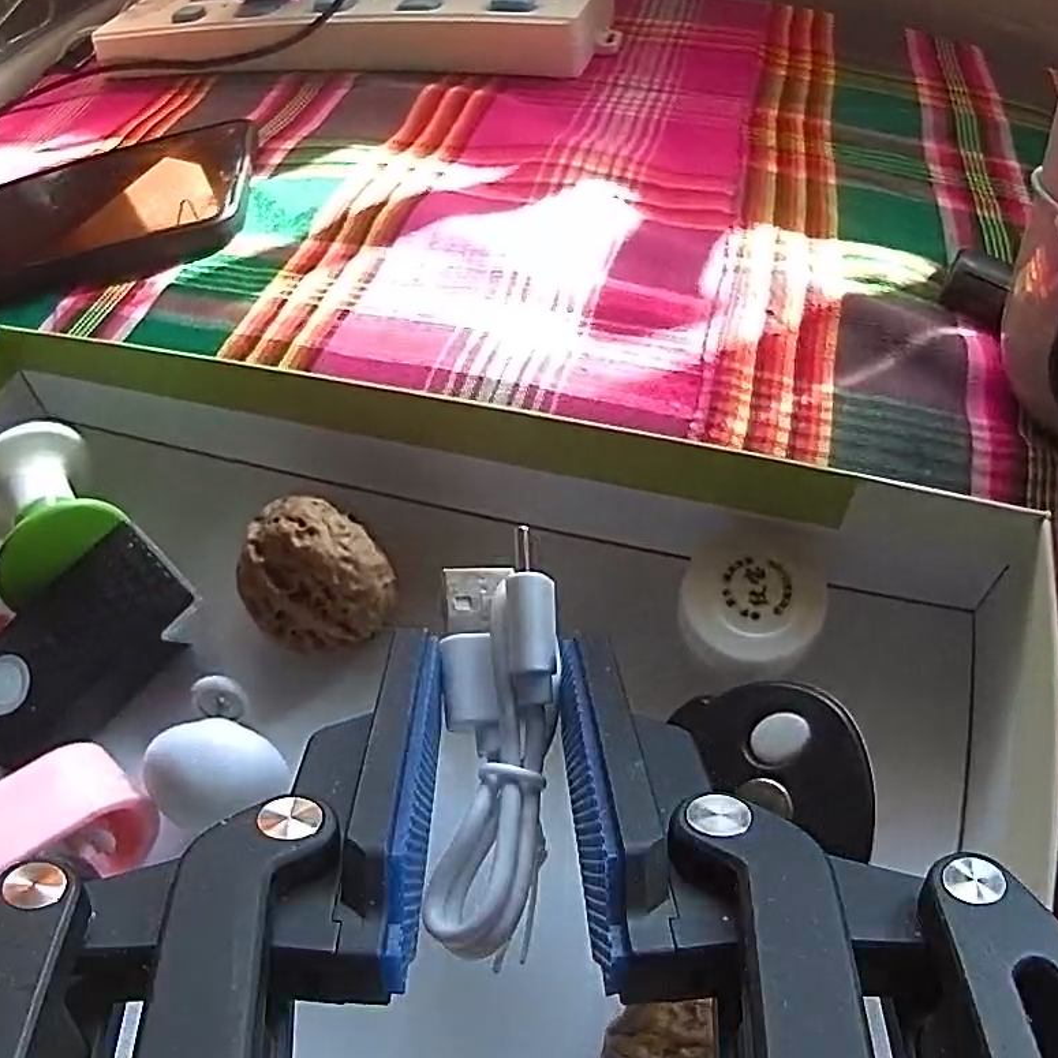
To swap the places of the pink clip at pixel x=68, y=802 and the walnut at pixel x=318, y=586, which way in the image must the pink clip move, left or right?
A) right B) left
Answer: A)
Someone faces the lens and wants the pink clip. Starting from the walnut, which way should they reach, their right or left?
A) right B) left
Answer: A)
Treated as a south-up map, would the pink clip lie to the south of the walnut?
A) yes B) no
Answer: B)
